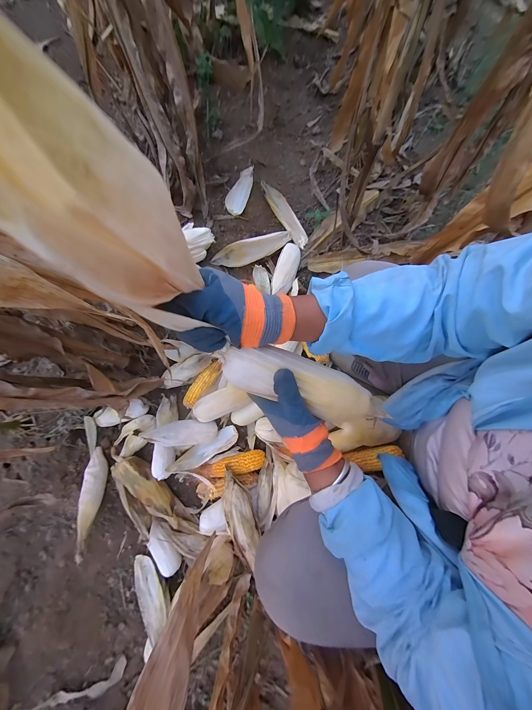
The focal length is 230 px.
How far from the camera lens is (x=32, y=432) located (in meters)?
0.68

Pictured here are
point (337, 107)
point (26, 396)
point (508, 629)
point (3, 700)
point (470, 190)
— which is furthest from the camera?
point (337, 107)

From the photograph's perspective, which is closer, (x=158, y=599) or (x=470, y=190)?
(x=158, y=599)

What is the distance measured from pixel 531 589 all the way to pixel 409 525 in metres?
0.14

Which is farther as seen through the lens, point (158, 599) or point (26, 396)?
point (158, 599)

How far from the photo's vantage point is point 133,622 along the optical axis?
0.62 metres

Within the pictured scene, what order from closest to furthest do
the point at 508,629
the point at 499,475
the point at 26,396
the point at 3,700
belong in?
the point at 508,629 < the point at 499,475 < the point at 26,396 < the point at 3,700

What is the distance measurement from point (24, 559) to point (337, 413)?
3.094ft

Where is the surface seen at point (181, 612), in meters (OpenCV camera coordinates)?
(-0.108, 0.328, 0.299)

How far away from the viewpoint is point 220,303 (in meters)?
0.21

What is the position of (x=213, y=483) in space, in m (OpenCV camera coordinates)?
(-0.143, 0.348, 0.635)

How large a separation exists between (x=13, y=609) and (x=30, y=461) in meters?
0.36

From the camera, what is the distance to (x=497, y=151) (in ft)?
2.56

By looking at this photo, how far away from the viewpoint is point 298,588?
276 mm

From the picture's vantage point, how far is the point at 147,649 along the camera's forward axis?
1.914 ft

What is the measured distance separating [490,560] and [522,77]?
0.78m

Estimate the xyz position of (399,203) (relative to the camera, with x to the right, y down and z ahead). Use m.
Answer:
(0.445, -0.507, 0.783)

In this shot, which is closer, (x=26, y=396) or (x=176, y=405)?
(x=26, y=396)

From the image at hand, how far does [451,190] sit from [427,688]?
0.94 meters

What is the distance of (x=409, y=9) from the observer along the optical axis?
328 mm

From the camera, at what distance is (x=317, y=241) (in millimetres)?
792

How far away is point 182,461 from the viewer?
650mm

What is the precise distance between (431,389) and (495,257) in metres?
0.20
